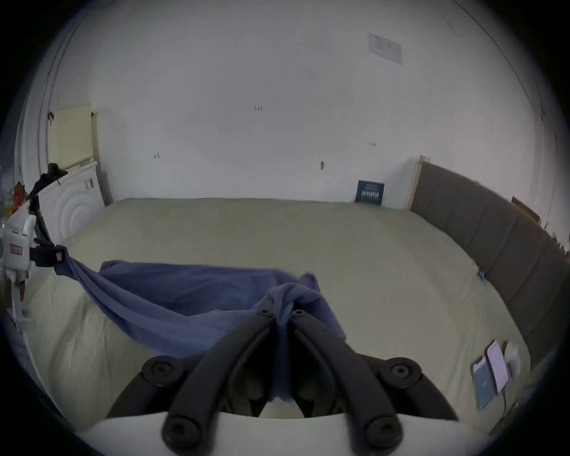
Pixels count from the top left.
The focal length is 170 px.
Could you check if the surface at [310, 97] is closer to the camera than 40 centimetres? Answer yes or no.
No.
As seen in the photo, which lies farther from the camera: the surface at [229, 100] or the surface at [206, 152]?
The surface at [206, 152].
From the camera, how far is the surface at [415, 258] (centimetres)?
Approximately 43.9 centimetres.
